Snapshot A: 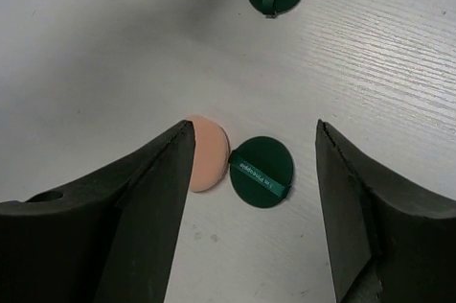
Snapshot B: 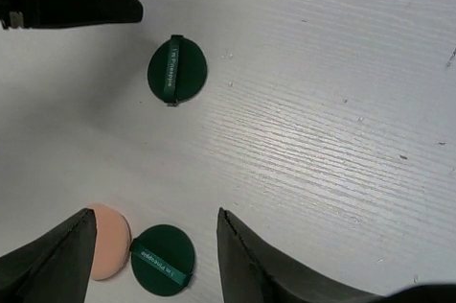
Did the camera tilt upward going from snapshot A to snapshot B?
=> yes
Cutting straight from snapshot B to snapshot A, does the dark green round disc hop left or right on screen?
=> right
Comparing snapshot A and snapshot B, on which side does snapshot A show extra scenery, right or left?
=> left
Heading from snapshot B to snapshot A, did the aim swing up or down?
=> down
